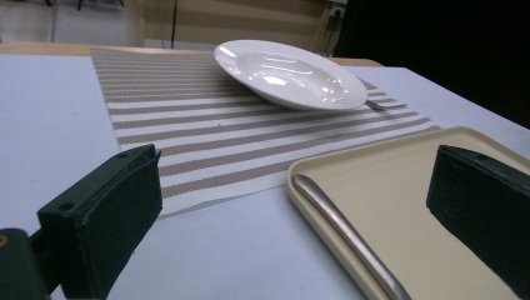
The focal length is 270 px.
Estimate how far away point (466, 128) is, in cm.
41.1
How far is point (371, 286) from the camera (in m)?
0.160
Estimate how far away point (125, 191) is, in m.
0.071
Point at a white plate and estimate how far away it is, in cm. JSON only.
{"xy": [291, 76], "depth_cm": 42.3}
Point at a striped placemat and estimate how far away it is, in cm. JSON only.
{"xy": [230, 139], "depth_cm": 26.7}
